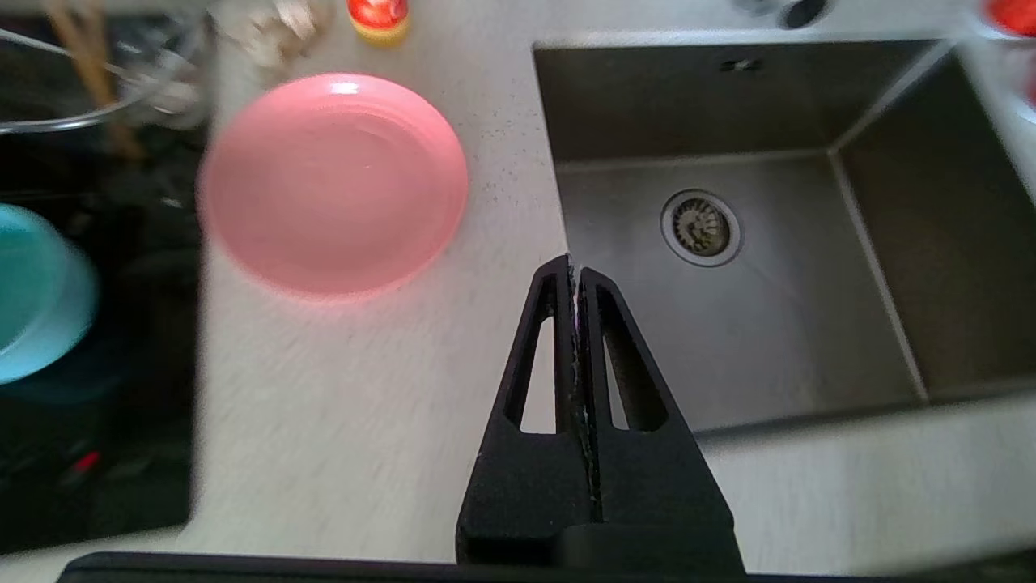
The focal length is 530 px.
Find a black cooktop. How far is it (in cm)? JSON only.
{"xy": [99, 414], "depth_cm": 35.3}
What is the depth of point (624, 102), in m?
0.628
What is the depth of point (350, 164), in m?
0.440
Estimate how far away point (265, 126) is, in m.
0.423
